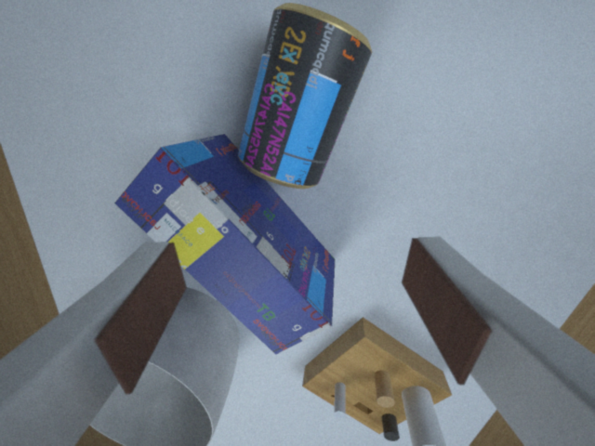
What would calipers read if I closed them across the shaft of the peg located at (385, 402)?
About 1.9 centimeters
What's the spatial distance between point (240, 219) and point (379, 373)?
About 26.1 centimeters
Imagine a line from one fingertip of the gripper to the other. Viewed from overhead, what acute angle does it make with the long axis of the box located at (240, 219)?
About 50 deg
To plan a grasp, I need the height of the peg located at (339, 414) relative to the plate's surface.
About 3.5 centimeters
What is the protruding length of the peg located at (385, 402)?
About 3.1 centimeters
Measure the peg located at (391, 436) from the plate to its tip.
About 2.2 centimeters
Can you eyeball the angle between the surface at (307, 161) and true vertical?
About 53 deg
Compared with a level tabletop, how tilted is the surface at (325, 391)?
About 0 deg
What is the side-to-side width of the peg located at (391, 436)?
About 1.9 centimeters
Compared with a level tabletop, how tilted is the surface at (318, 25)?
About 2 deg
